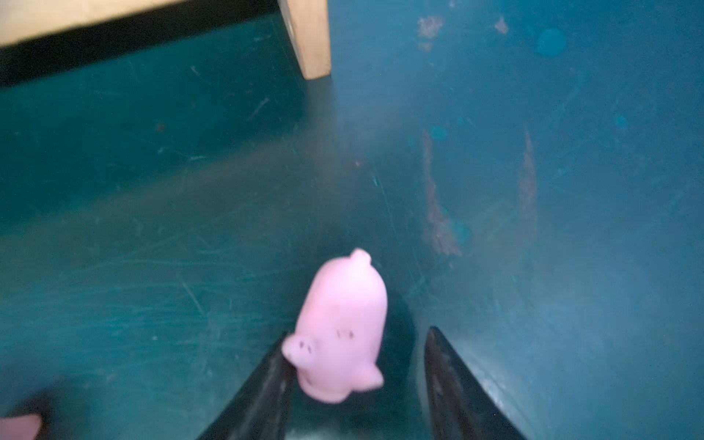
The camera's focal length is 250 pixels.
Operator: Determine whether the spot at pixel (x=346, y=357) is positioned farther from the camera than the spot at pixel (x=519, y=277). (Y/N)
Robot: N
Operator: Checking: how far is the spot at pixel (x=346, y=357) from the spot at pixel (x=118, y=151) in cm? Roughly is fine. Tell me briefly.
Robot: About 13 cm, straight-line.
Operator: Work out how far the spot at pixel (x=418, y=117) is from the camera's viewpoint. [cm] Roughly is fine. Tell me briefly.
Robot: It's 13 cm away.
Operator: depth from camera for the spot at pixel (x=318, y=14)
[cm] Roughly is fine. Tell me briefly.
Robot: That's 10 cm.
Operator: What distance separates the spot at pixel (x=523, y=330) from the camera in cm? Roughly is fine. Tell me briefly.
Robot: Close to 11 cm.
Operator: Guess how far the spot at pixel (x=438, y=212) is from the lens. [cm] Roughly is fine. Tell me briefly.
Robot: Depth: 12 cm.
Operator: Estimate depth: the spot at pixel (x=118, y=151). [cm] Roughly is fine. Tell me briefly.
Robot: Approximately 12 cm.
